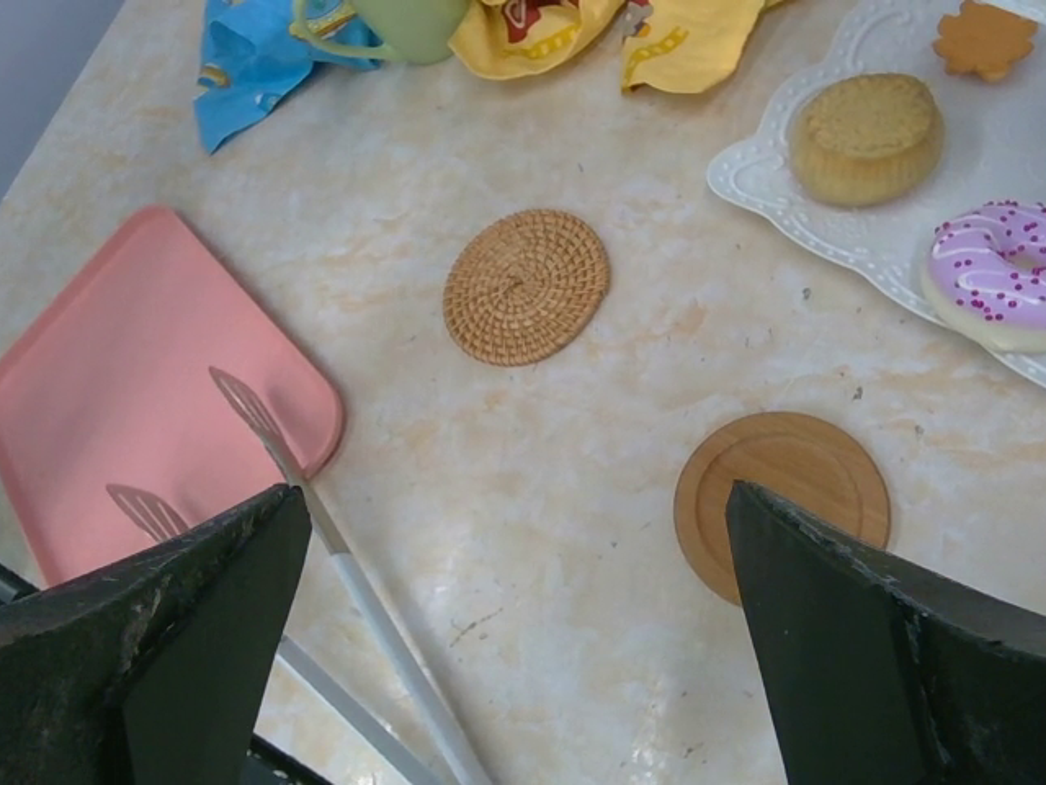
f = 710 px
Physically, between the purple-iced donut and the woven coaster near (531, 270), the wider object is the woven coaster.
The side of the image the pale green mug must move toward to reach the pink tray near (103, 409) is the left.
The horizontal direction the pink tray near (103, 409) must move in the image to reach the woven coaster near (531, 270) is right.
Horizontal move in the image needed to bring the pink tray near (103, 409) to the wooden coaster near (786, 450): right.
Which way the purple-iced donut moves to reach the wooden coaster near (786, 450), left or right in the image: left.
